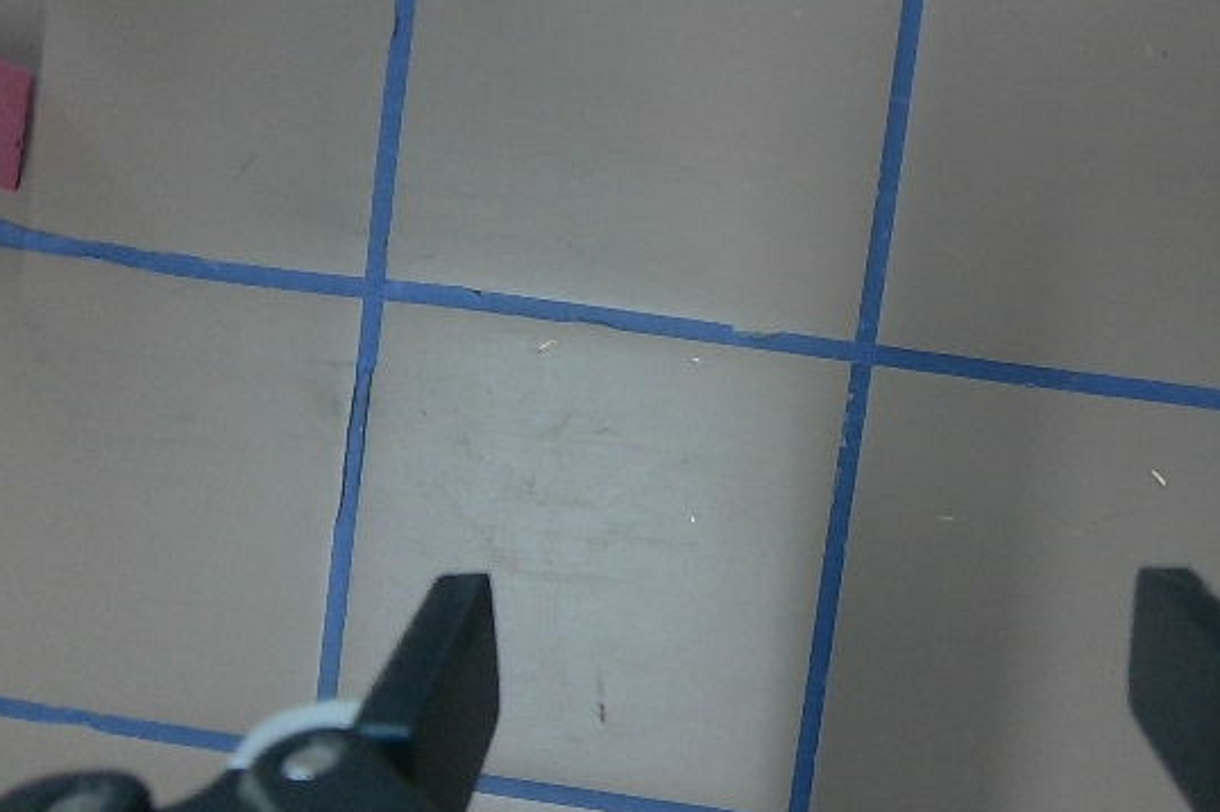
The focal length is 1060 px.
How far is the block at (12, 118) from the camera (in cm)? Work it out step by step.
Real span ≈ 5.9 cm
Edge pixels: (12, 66), (12, 189)
Span in the image = 189 - 66 = 123 px
Depth = focal length × real span / span in the image = 1060 × 5.9 / 123 = 50.8 cm
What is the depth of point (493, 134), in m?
0.510
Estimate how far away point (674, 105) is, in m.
0.506
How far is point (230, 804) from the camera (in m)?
0.096
